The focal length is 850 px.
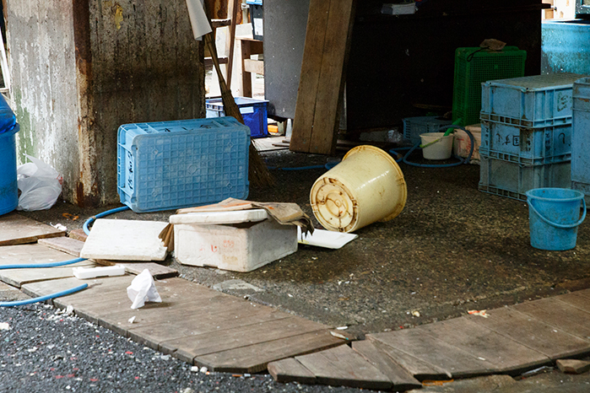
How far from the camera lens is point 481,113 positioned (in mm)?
6085

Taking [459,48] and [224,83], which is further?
[459,48]

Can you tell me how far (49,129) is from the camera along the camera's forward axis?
20.3ft

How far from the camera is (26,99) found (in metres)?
6.42

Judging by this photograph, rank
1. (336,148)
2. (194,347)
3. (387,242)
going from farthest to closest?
(336,148) > (387,242) > (194,347)

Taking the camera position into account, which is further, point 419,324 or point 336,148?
point 336,148

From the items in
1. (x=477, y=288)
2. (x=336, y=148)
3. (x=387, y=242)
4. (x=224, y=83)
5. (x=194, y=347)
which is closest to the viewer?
(x=194, y=347)

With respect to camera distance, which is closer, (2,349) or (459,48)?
(2,349)

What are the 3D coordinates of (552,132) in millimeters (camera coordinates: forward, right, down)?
(5804, 1756, -435)

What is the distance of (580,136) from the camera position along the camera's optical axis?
5520 mm

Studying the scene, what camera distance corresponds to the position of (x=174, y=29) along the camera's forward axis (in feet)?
19.9

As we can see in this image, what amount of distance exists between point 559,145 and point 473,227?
1.03 metres

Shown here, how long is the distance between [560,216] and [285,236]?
155 cm

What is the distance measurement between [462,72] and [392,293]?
4003 mm

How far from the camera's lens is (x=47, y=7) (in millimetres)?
5919

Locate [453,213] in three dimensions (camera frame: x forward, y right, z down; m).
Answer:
(5.66, 1.05, 0.11)

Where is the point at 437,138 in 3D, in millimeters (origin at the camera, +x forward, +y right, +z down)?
(7139, 1196, -485)

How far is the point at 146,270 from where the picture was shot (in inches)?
168

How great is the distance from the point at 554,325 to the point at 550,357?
335mm

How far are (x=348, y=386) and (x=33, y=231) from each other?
2.87 metres

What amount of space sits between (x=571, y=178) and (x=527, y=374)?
101 inches

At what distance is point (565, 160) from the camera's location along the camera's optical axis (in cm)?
594

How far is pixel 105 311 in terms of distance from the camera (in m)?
4.00
